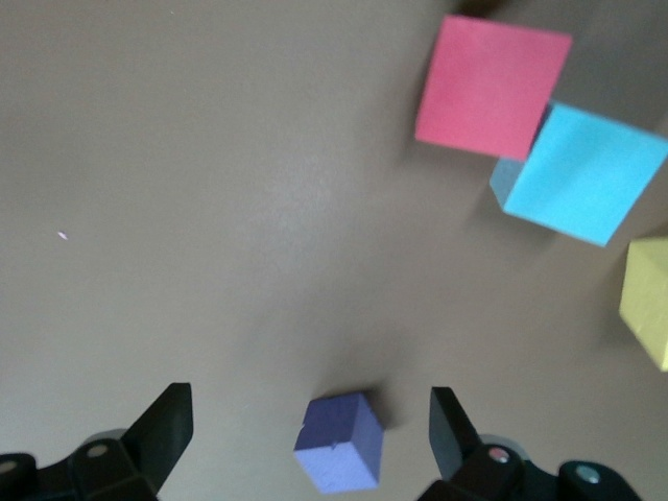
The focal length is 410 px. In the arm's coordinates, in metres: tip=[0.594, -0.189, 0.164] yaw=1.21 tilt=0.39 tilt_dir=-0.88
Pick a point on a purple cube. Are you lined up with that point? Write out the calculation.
Purple cube: pixel (341, 457)
Going straight down, the gripper lands at: (366, 245)
Gap right in the picture ~ -0.013 m
Gap up in the picture ~ -0.178 m
Picture right, in the arm's axes = (cos(yaw), sin(yaw)) = (cos(1.21), sin(1.21)) = (0.353, 0.936)
Picture up, in the arm's axes = (-sin(yaw), cos(yaw)) = (-0.936, 0.353)
Move = gap right * picture right + gap up * picture up = -0.013 * (0.353, 0.936) + (-0.178) * (-0.936, 0.353) = (0.162, -0.075) m
Goal = tip + move = (0.594, -0.189) + (0.162, -0.075) = (0.756, -0.264) m
Distance to move = sqrt(0.162**2 + (-0.075)**2) = 0.179 m
Lined up (within 0.02 m)? 0.179 >= 0.02, so no
